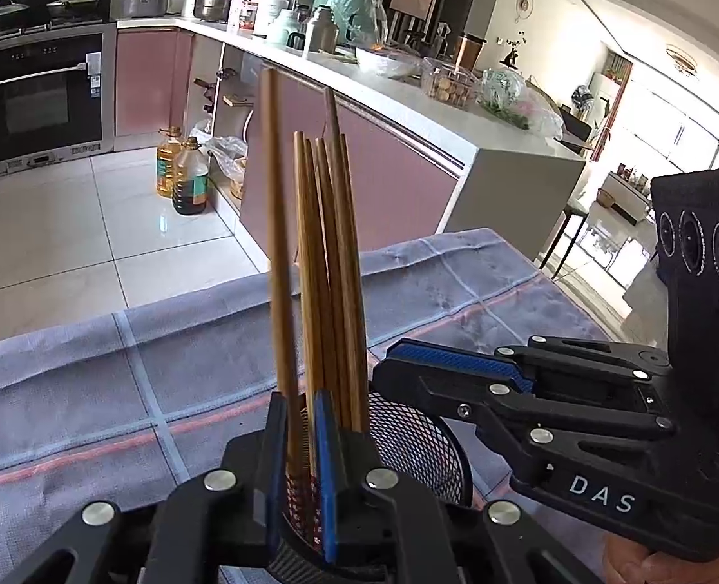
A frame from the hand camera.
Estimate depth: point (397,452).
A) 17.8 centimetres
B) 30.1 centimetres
A
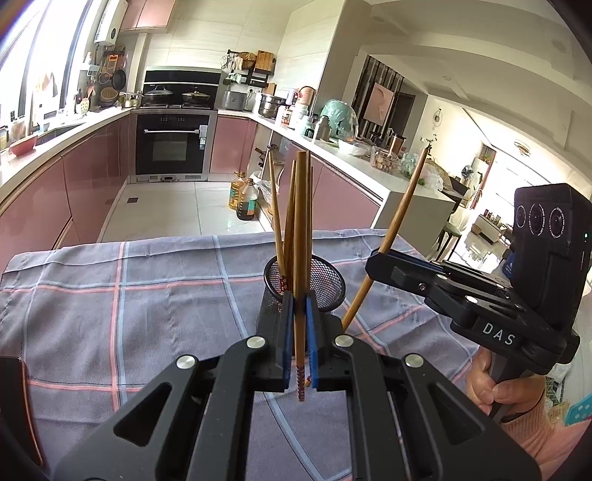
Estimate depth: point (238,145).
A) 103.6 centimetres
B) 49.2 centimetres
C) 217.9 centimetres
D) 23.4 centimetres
C
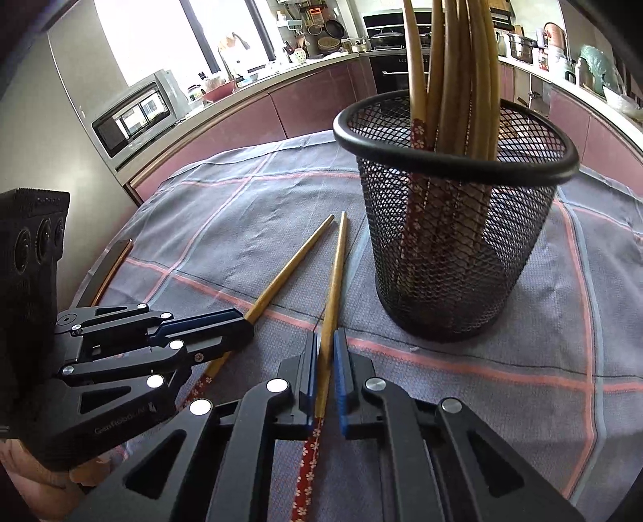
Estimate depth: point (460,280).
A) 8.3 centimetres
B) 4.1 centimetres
A
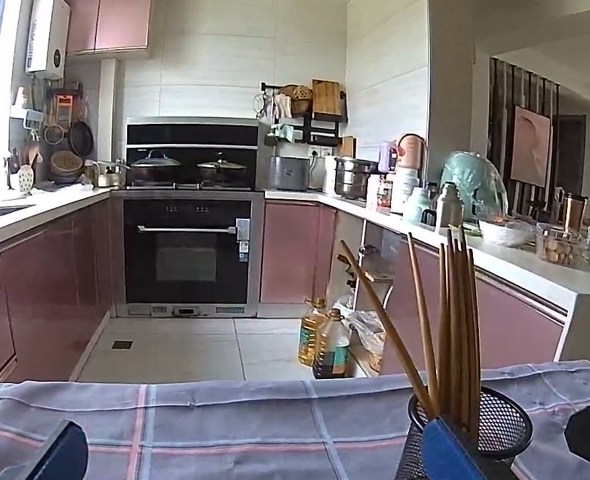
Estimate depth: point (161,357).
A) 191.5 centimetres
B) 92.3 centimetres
A
